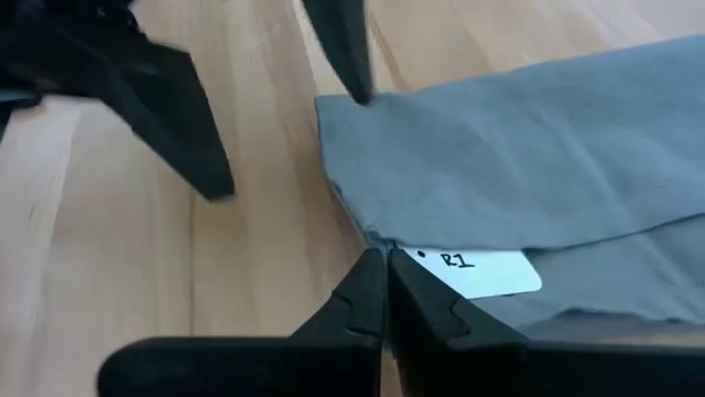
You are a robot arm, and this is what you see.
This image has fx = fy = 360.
How far off is the surface at <373, 54> from whoever took this picture in mm? Tell me briefly. I'd estimate 209 millimetres.
the depth at the surface at <396, 206> in mm? Tell me briefly. Its depth is about 152 millimetres.
Camera distance of the white label at <474, 271> in mm? Tell me briefly. Close to 134 millimetres.
